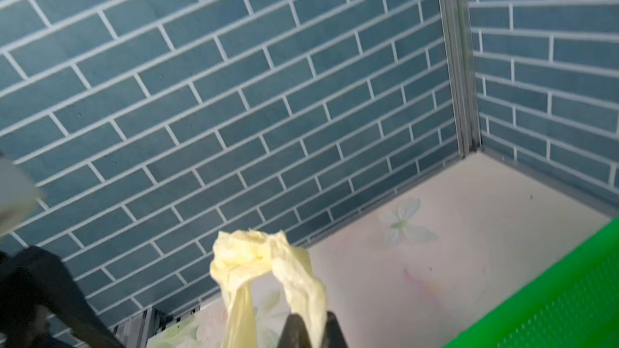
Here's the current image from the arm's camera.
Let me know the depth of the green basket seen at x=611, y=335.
about 30.5 cm
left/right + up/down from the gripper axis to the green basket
31.1 cm right, 20.2 cm down
